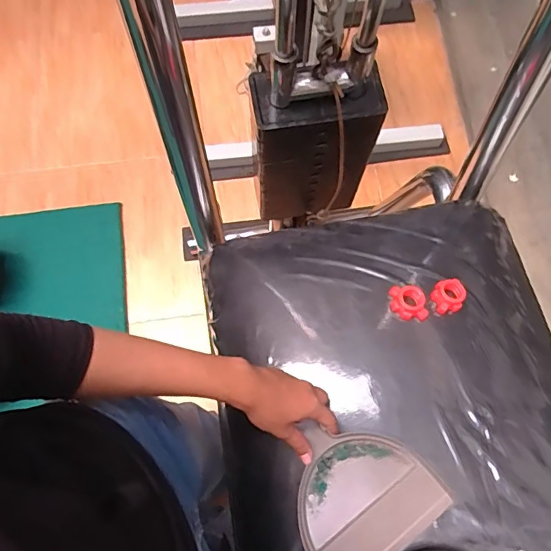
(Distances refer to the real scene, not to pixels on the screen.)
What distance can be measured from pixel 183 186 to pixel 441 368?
77.5 centimetres

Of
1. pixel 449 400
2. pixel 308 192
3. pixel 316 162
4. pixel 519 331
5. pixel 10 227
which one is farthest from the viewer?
pixel 10 227

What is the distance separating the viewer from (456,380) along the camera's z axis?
577 mm

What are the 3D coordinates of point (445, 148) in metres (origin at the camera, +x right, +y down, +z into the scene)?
(0.490, -0.367, 1.364)

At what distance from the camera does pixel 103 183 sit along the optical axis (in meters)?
1.343

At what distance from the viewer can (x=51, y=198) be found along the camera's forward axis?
4.371 ft

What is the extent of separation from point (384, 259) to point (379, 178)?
0.823m

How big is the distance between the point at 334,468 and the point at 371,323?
0.597 feet

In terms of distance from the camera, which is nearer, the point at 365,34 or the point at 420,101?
the point at 365,34

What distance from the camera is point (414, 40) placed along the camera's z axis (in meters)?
1.479

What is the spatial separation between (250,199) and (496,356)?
2.890ft

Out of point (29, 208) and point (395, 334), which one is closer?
point (395, 334)

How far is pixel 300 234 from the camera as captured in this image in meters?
0.700

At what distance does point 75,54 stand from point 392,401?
4.590 feet

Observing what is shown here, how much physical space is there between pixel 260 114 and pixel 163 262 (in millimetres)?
646

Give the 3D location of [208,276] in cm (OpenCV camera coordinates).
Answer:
(-10.0, 0.2, 70.6)

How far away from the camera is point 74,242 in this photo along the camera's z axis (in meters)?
1.298

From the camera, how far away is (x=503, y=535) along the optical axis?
51.1 centimetres

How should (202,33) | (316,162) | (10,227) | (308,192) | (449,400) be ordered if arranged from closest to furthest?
(449,400)
(316,162)
(308,192)
(10,227)
(202,33)

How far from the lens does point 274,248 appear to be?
685 millimetres

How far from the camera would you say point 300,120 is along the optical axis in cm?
74.1

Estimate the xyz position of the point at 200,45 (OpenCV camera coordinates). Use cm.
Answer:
(-23.5, -72.4, 149.0)
